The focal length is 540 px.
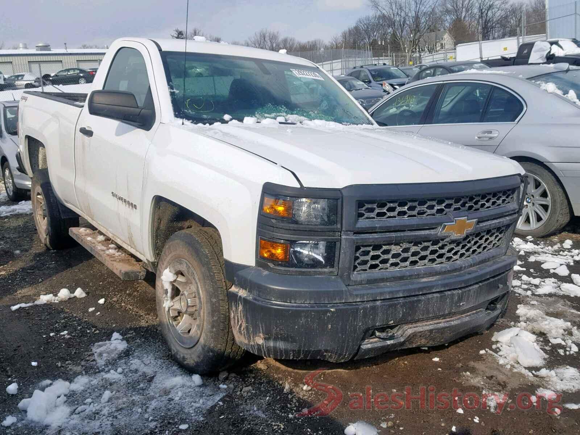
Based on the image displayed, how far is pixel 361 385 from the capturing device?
3.09 m

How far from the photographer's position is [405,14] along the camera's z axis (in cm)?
4372

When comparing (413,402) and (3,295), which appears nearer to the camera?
(413,402)

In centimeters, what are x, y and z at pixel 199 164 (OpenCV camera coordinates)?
(-49, -29, 292)

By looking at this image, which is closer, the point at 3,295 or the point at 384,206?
the point at 384,206

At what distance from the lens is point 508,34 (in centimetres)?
5747

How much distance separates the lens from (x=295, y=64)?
454cm

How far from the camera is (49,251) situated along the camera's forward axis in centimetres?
587

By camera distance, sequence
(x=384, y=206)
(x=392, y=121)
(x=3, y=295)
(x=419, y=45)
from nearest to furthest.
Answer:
(x=384, y=206) < (x=3, y=295) < (x=392, y=121) < (x=419, y=45)

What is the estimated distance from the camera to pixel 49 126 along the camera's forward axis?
16.6 ft

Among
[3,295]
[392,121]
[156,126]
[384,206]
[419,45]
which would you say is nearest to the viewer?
[384,206]

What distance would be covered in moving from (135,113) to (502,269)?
2432mm

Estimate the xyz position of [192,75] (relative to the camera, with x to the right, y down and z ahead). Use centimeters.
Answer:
(-67, -98, 373)

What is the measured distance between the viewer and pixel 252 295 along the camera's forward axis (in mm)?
2553

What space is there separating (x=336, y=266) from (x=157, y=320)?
1.97 m

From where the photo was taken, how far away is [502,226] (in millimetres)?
3070

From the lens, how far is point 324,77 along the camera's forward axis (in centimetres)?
468

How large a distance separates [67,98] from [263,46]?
4159 cm

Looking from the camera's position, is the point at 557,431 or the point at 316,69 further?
the point at 316,69

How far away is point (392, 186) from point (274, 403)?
1332 mm

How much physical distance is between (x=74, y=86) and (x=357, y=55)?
3617cm

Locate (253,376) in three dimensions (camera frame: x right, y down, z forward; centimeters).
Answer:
(-21, 93, 317)

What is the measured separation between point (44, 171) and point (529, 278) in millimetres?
4750
